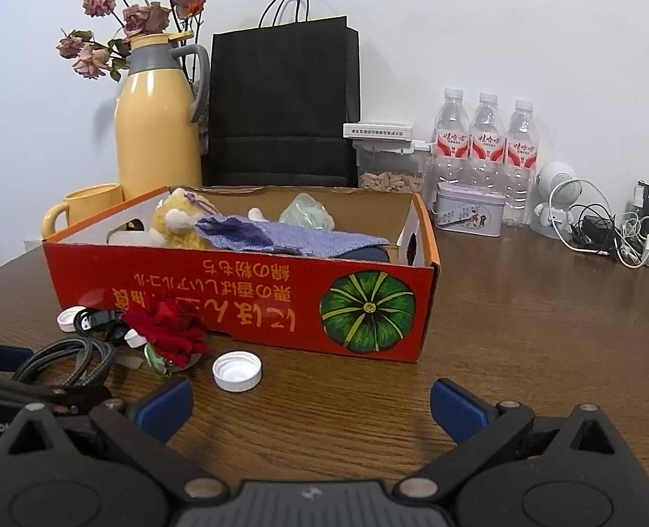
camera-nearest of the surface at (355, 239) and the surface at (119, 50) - The surface at (355, 239)
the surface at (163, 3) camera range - 0.619 m
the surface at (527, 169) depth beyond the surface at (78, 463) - 0.485 m
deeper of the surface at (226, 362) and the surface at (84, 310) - The surface at (84, 310)
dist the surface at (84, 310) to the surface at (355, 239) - 0.234 m
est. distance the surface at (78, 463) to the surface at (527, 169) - 0.652 m
